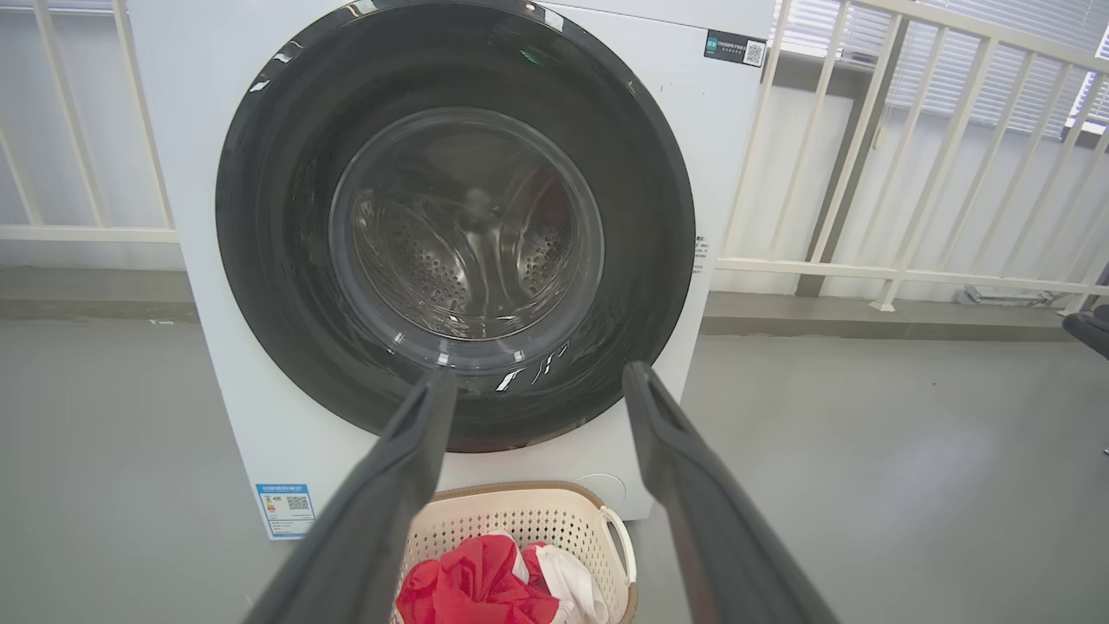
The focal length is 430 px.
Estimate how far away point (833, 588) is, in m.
0.601
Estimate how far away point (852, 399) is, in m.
1.091
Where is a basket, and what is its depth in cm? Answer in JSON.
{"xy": [548, 512], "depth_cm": 59.9}
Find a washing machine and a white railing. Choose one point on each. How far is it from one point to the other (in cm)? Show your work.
Washing machine: at (452, 163), depth ~ 44.6 cm
White railing: at (101, 232), depth ~ 115.8 cm
Offset in the image plane ~ 119.7 cm
Depth offset = 115.8 - 44.6 = 71.2 cm
Distance = sqrt(offset in the image plane**2 + depth offset**2) = sqrt(119.7**2 + 71.2**2) = 139.3 cm
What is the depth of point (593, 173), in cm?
42.3
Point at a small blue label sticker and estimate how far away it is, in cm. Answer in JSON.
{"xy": [287, 501], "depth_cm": 57.5}
